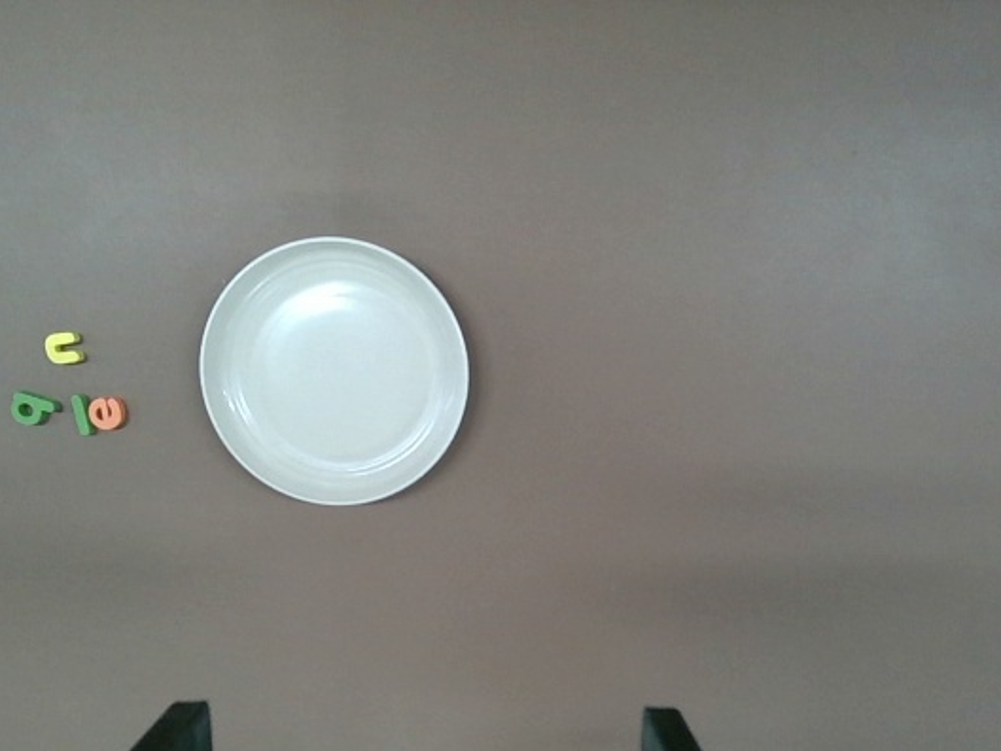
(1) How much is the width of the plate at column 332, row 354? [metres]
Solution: Around 0.199 m
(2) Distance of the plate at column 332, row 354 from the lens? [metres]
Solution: Around 0.559 m
